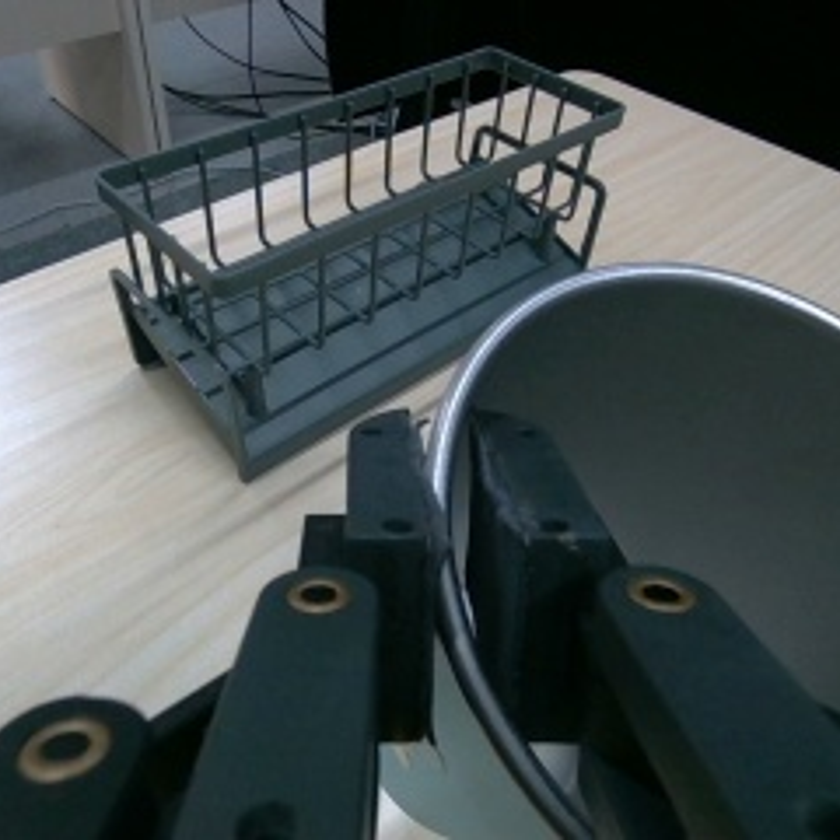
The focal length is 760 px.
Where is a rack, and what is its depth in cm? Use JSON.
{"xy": [400, 204], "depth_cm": 29.2}
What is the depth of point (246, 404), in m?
0.33
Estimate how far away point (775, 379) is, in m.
0.16
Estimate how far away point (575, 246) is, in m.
0.47
